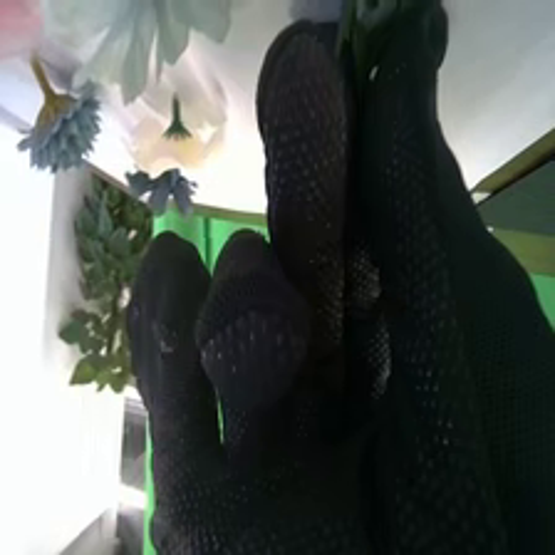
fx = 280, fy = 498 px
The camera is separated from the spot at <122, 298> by 275 centimetres.
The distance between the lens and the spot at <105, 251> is 259 centimetres.
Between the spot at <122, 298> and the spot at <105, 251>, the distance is 31 centimetres.
